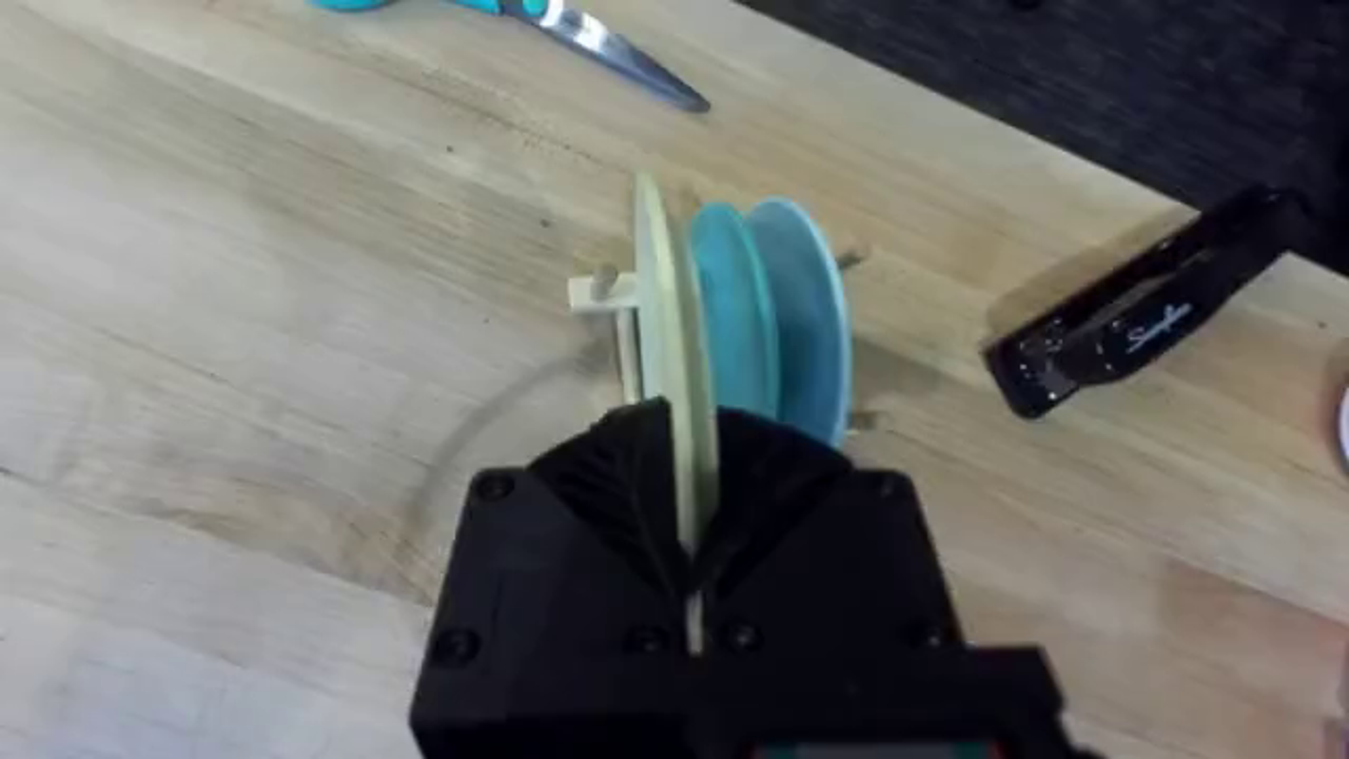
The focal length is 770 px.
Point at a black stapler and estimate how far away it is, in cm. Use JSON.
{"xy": [1139, 329], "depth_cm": 32.9}
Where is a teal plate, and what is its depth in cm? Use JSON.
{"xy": [736, 317], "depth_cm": 26.6}
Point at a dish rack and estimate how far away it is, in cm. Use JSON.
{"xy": [601, 292], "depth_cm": 33.6}
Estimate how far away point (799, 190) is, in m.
0.375
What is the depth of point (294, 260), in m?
0.336
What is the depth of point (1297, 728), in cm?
40.1
